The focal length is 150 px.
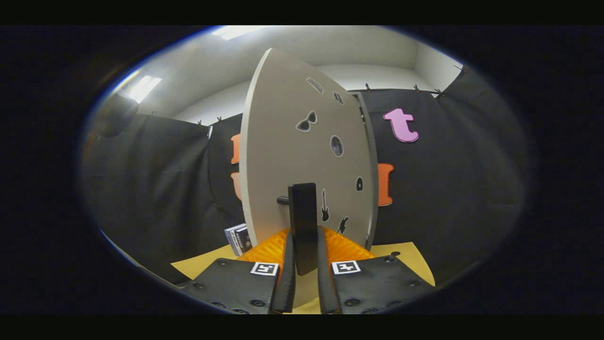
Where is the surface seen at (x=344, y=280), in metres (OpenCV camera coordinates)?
(0.020, 0.060, 0.058)

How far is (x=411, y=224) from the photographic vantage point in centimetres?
73.6

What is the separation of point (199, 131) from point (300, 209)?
4.919 ft

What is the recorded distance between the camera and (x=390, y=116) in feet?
2.582

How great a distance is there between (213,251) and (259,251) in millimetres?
1057

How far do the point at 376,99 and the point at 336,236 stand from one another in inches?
41.24

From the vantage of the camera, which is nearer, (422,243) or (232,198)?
(422,243)

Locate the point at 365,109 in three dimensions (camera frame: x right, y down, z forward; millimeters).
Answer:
(193, -245, 428)

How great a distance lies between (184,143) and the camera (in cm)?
99.6

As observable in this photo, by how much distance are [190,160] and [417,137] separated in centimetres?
169.2

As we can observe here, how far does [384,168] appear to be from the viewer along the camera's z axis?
31.83 inches

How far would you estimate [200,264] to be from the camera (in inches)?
23.24

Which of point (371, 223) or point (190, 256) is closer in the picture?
point (371, 223)

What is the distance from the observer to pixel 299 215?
4.72 inches

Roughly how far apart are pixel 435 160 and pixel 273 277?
40.09 inches

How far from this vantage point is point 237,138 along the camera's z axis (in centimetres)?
114.9

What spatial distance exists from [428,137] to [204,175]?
1737 millimetres

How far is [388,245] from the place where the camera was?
79.1cm

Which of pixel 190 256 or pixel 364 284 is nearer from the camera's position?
pixel 364 284

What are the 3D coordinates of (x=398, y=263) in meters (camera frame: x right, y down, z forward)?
(0.053, 0.057, 0.063)

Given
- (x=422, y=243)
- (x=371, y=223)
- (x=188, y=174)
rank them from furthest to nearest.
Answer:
(x=188, y=174) → (x=422, y=243) → (x=371, y=223)

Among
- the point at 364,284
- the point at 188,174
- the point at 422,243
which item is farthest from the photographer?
the point at 188,174

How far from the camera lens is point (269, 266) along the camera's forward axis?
73mm
